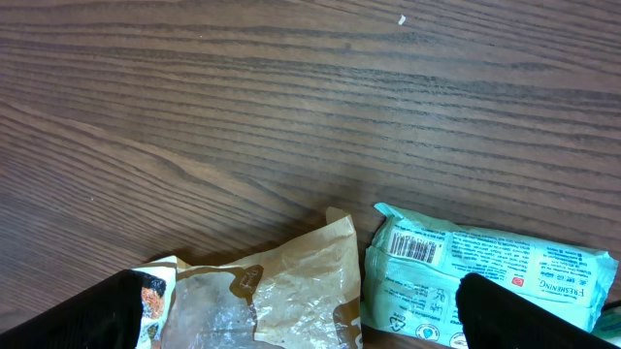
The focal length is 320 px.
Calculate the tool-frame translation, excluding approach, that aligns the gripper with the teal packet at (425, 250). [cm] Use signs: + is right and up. 6.7, -4.4
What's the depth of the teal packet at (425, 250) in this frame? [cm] 18.0
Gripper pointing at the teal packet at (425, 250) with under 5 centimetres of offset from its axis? No.
